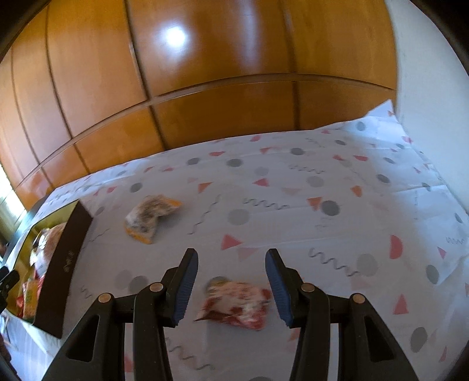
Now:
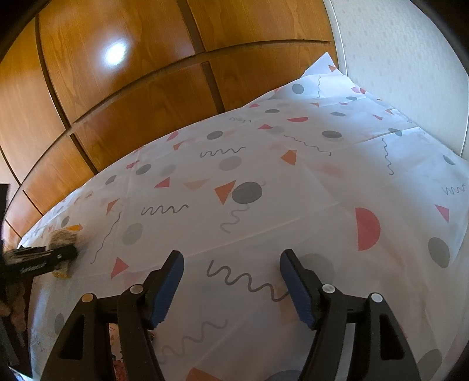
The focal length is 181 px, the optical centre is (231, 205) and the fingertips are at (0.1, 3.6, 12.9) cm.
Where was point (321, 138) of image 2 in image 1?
[376, 180]
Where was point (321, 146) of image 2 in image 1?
[376, 188]
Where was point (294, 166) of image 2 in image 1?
[359, 198]
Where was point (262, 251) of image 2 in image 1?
[341, 247]
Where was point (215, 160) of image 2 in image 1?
[303, 175]
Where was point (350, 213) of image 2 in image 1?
[388, 236]
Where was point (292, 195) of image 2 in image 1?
[358, 217]
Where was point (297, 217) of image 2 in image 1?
[361, 231]
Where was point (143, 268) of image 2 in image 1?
[258, 246]
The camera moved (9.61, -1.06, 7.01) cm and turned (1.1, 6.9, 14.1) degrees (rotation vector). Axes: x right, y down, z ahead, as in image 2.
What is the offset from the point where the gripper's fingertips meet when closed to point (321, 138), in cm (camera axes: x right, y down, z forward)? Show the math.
Match in image 1: (376, 180)
Lens distortion: too large to triangulate
Depth by eye: about 21.5 cm
Right of the camera: about 12.5 cm
Down from the camera: about -9.2 cm
Offset = (right, down, depth) - fingertips = (12.5, -9.2, 21.5) - (0.1, 3.6, 12.9) = (12.4, -12.8, 8.6) cm
Between the fingers? no
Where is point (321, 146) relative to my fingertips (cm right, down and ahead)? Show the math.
Match in image 1: (376, 188)
Lens distortion: too large to triangulate
Depth by eye: about 20.1 cm
Right of the camera: about 11.6 cm
Down from the camera: about -7.4 cm
Offset = (right, down, depth) - fingertips = (11.6, -7.4, 20.1) - (0.1, 3.6, 12.9) = (11.5, -11.0, 7.2) cm
Between the fingers? no
